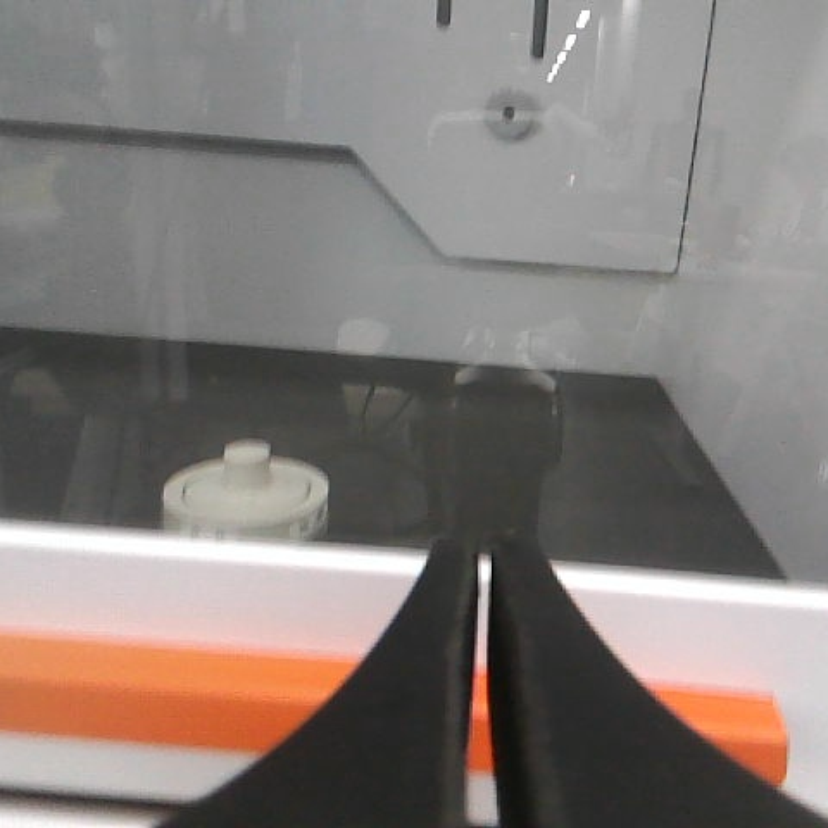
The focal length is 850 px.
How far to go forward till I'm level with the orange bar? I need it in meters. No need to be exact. 0.12 meters from the fingertips.
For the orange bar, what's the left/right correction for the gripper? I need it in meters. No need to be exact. Close to 0.13 meters to the left.
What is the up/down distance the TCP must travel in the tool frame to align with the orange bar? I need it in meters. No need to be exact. I'd say 0.12 meters down.
